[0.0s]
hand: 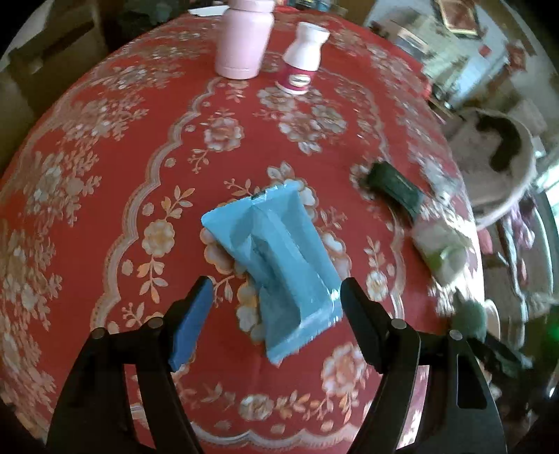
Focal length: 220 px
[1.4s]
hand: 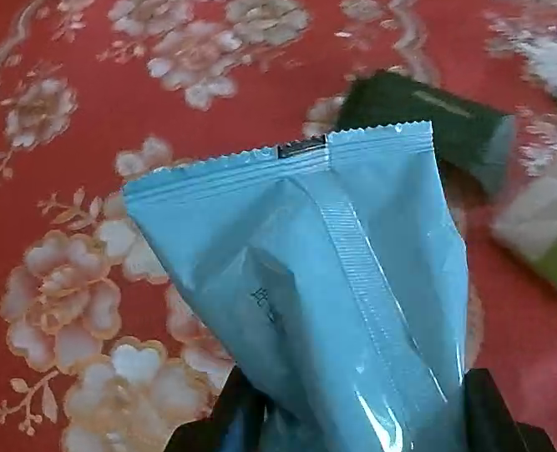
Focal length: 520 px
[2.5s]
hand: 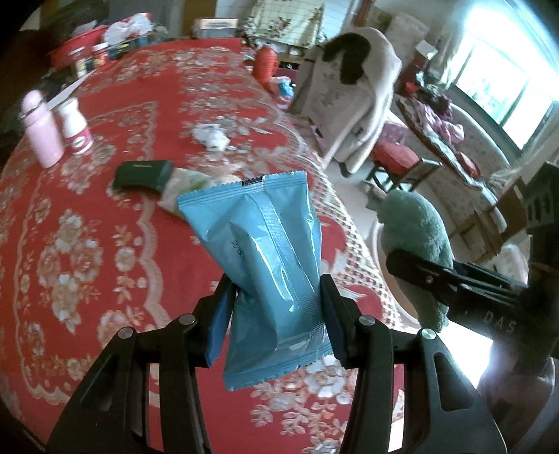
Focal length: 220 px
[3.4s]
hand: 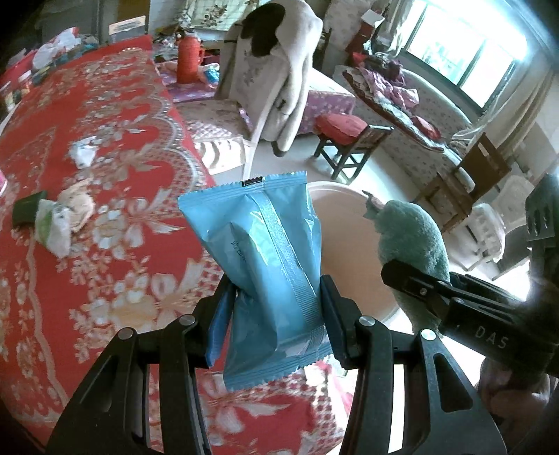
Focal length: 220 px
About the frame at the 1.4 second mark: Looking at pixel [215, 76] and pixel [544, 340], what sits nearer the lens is pixel [544, 340].
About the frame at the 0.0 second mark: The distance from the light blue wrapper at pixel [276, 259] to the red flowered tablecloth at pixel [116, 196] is 15 cm.
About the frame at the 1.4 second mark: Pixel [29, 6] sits 31 cm from the camera.
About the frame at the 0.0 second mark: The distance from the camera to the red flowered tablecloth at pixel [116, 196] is 15 cm.
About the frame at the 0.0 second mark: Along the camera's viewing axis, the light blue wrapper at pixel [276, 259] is 14 cm out.
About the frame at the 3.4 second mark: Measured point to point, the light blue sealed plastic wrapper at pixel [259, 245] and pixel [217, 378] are 14 cm apart.
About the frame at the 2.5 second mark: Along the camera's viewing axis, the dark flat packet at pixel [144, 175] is 23 cm out.
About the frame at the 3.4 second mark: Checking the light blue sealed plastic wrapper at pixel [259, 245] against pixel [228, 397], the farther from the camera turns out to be pixel [228, 397].
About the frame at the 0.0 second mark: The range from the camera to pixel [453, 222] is 26 cm.
